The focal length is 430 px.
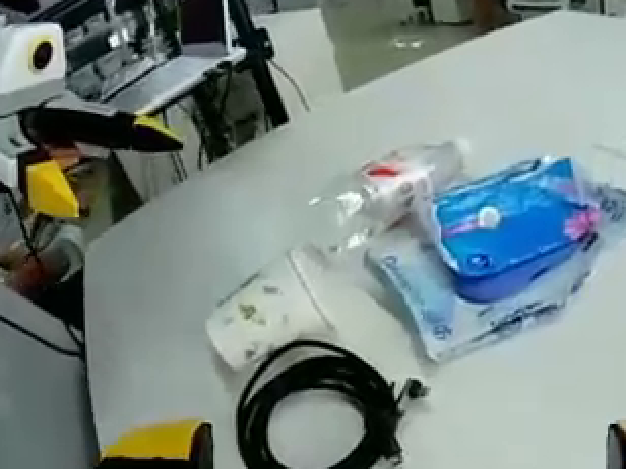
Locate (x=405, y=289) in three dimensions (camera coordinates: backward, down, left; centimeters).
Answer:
(-29.5, 3.9, -6.4)

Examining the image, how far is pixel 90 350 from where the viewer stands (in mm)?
414

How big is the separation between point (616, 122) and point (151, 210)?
654mm

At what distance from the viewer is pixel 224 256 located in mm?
455

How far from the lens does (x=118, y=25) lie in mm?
4114

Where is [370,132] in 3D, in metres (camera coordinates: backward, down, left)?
(-0.574, -0.140, -0.077)

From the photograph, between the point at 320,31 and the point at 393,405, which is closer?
the point at 393,405

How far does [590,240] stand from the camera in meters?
0.281

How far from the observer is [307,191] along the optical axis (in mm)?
502

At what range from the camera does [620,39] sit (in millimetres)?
621

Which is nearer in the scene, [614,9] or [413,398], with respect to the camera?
[413,398]

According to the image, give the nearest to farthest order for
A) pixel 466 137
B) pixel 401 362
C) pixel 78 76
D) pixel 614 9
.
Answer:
pixel 401 362, pixel 466 137, pixel 614 9, pixel 78 76

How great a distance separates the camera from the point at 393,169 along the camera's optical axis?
1.216 feet

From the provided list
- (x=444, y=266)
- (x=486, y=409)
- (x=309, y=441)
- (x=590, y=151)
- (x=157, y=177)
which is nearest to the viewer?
(x=486, y=409)

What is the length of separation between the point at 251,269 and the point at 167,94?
1.027 feet

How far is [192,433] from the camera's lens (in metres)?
0.101

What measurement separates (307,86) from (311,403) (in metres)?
2.013

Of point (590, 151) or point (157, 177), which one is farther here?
point (157, 177)

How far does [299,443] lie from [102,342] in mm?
273

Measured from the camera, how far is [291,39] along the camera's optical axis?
196.1 cm

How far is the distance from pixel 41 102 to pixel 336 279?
0.303 m

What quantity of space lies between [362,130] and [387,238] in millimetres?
252

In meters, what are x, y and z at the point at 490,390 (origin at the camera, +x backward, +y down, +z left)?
(-0.236, 0.098, -0.106)
